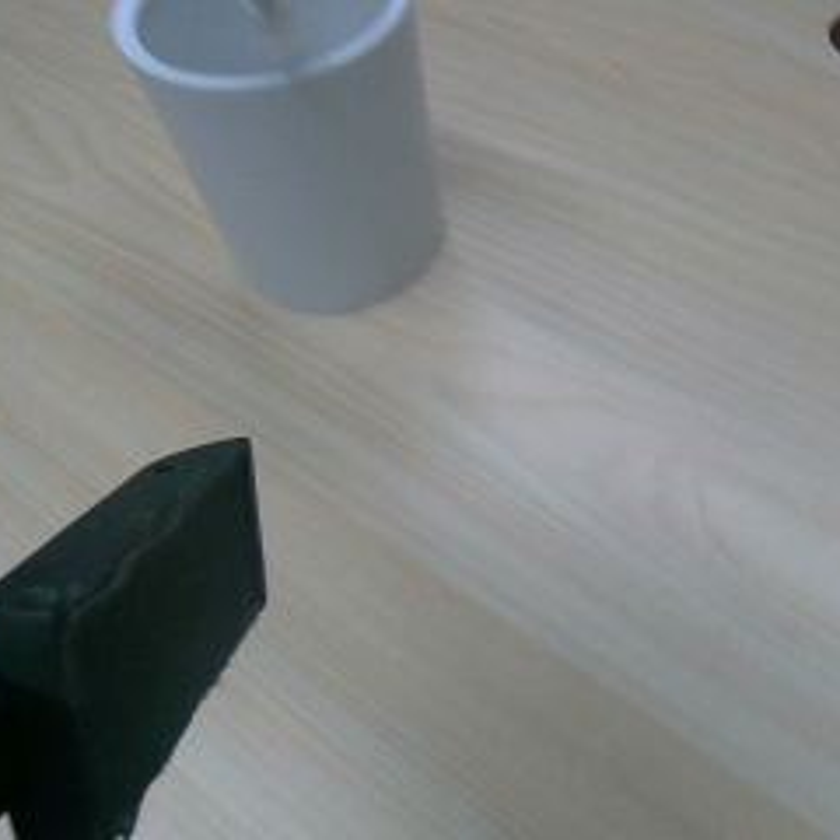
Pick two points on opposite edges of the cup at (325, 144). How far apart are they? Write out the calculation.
Real size ≈ 7.8 cm
Edge pixels: (183, 162), (433, 131)
Size in pixels = √((433 - 183)² + (162 - 131)²) = 252 px
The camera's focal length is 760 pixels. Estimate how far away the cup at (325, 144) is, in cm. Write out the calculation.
Depth = focal length × real size / size in pixels = 760 × 7.8 / 252 = 23.5 cm
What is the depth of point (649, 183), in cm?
30.9
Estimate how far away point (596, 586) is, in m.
0.222
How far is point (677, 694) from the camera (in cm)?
20.6
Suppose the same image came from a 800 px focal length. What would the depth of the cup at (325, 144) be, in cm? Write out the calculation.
Depth = focal length × real size / size in pixels = 800 × 7.8 / 252 = 24.8 cm
